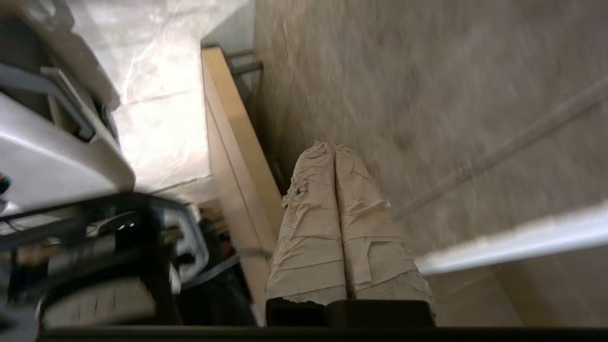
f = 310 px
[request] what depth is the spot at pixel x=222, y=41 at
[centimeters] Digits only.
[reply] 74.1
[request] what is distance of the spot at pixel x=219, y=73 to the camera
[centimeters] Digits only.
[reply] 72.8
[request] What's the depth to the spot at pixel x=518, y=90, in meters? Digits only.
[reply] 0.224
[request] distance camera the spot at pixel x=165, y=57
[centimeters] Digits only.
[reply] 72.3
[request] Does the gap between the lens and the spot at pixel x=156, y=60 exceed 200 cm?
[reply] No.
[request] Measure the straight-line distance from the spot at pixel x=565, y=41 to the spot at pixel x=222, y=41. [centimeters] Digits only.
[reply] 70.1
